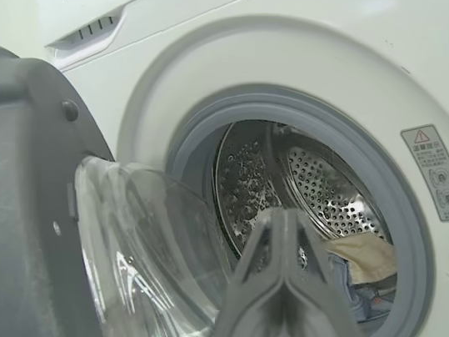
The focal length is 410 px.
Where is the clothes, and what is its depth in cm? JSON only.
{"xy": [361, 274], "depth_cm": 46.9}
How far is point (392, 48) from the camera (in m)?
0.267
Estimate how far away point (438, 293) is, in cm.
32.5
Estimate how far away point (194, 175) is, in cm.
47.3
